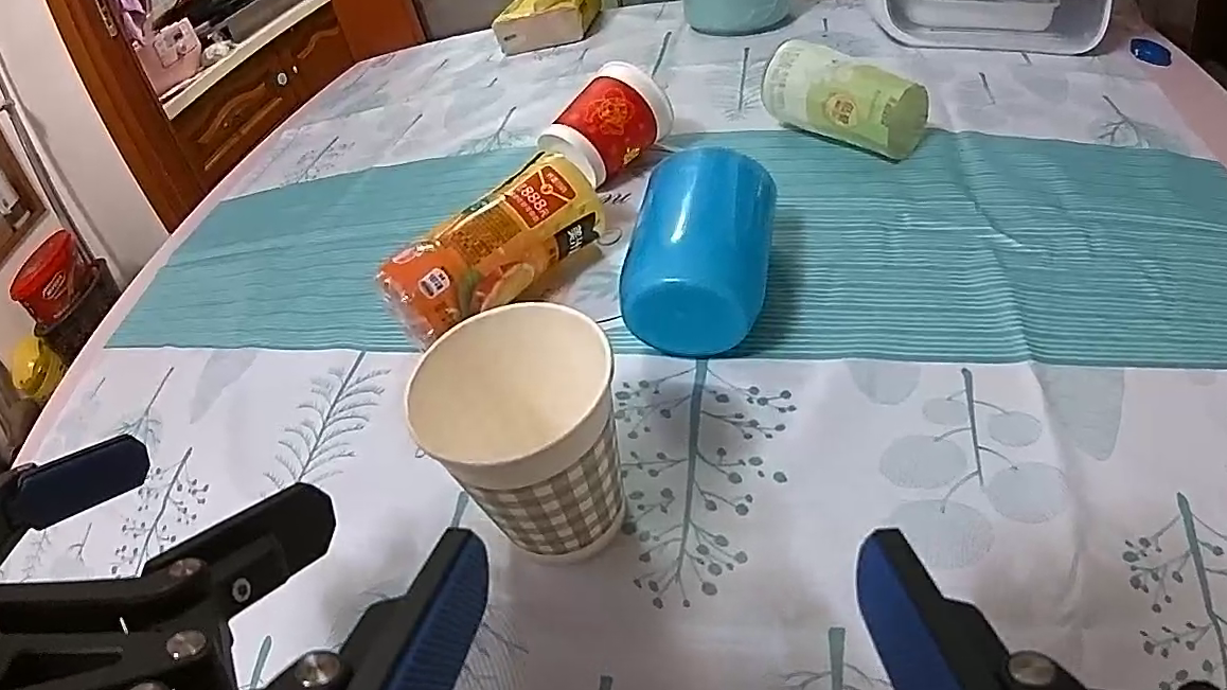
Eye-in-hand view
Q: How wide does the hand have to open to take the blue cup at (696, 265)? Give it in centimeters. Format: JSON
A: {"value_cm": 6.6}
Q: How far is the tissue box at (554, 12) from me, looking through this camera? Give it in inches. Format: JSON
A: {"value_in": 25.0}
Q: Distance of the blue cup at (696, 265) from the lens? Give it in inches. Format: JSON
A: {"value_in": 11.1}
